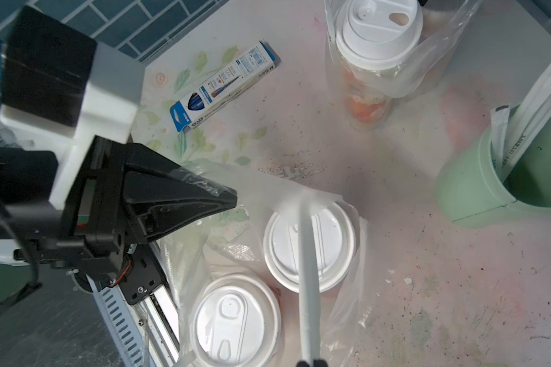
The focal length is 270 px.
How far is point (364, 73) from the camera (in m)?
0.29
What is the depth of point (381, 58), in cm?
27.7
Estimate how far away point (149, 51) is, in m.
0.55
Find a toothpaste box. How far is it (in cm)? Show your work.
Position in the image: (237, 76)
Endpoints: (174, 122), (270, 51)
Apparent size = √((270 - 174)² + (122 - 51)²) = 119 px
Real size ≈ 20.4 cm
Depth = focal length × real size / apparent size = 270 × 20.4 / 119 = 46.3 cm
